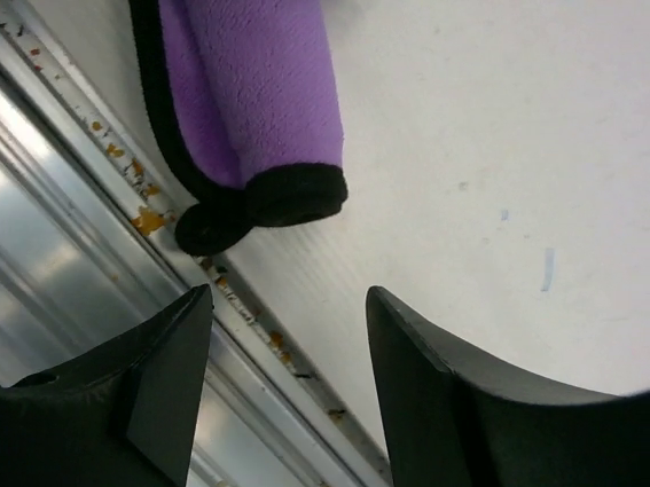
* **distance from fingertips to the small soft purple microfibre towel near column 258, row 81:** 7 centimetres
